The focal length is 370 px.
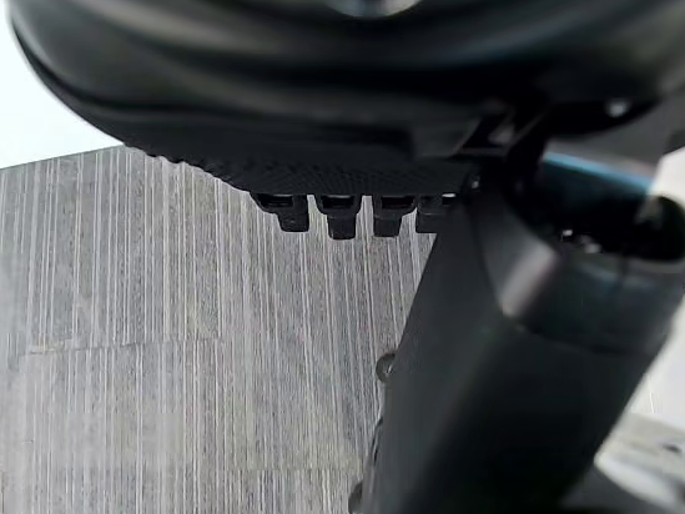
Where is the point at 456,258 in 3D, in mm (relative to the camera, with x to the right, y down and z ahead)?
(19, 0, 60)

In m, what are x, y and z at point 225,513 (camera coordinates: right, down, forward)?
(-0.197, 0.431, 0.598)

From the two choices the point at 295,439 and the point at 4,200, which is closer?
the point at 295,439

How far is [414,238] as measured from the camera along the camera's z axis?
0.63 metres

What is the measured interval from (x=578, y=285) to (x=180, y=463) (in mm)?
757

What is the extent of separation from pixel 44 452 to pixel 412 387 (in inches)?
36.08

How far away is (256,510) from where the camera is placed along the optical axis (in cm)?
58.8

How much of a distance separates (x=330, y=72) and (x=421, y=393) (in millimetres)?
52

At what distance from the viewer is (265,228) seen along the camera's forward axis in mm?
700

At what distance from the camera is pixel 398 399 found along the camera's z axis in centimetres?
7.2

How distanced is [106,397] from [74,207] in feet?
1.29

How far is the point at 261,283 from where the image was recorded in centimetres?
67.9

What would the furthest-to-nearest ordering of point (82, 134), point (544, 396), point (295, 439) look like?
point (82, 134) → point (295, 439) → point (544, 396)

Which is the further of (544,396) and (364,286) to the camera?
(364,286)

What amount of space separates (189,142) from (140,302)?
758 millimetres

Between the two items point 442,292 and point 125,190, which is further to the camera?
point 125,190

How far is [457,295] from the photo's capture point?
2.30 inches

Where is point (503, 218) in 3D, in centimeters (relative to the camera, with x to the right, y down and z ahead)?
(2.3, -0.5, 5.3)

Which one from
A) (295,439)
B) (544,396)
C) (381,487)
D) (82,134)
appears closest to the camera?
(544,396)

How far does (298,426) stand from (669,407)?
0.51 meters

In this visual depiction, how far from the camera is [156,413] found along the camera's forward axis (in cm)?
66.5

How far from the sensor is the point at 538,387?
0.168 ft

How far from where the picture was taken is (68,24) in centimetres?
4.9
